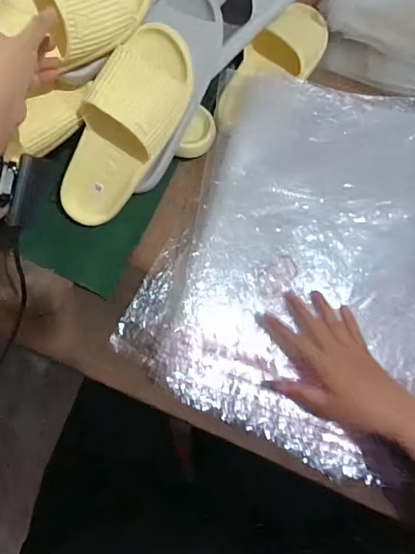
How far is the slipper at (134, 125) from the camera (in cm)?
51.0
